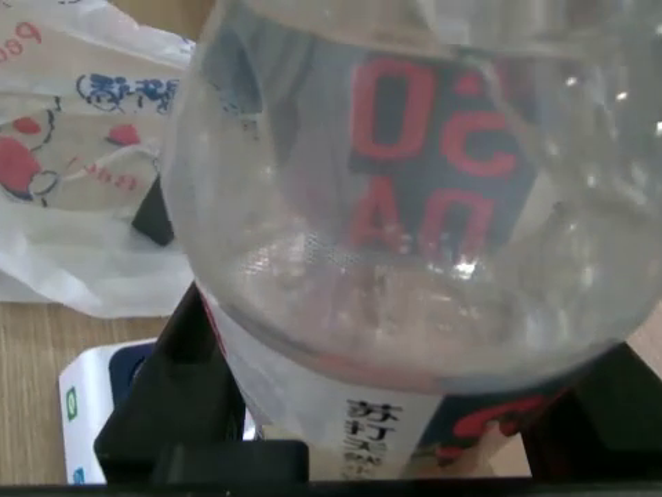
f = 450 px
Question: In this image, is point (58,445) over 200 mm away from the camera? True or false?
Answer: true

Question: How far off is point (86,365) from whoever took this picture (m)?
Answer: 0.25 m

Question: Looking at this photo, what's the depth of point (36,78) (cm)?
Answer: 35 cm

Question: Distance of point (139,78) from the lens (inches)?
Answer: 15 in

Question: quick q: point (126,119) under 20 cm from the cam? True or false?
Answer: false

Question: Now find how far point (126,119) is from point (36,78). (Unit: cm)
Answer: 7 cm

